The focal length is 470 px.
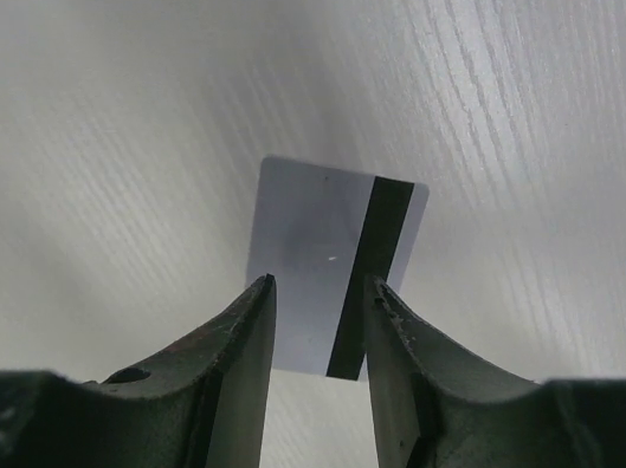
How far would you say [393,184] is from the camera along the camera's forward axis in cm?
14.5

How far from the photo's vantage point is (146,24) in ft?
0.418

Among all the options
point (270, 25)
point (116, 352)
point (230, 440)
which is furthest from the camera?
point (116, 352)

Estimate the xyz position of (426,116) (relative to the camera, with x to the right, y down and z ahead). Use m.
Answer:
(0.034, -0.035, 0.135)

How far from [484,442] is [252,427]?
2.61 inches

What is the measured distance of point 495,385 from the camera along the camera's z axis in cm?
6.7

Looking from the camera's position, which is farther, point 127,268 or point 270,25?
point 127,268

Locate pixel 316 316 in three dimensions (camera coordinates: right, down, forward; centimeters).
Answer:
(0.1, 3.0, 17.1)

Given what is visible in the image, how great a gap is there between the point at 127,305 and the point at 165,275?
0.81 inches

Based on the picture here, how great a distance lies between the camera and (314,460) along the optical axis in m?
0.209

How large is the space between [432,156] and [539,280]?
2.43 inches

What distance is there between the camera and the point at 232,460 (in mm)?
80

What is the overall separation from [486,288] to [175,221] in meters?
0.110

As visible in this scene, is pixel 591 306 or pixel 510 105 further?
pixel 591 306

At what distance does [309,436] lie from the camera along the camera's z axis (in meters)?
0.201

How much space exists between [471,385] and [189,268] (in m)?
0.117

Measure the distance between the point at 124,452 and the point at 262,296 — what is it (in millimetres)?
77

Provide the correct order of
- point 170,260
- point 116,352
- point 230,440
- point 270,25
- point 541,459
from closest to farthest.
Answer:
1. point 541,459
2. point 230,440
3. point 270,25
4. point 170,260
5. point 116,352

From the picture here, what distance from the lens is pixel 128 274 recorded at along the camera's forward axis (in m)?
0.166

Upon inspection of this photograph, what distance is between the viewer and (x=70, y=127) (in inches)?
5.58

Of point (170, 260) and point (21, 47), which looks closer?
point (21, 47)

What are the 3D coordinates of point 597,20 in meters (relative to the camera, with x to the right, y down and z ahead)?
(0.078, -0.058, 0.121)

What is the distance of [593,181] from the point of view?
0.142 meters
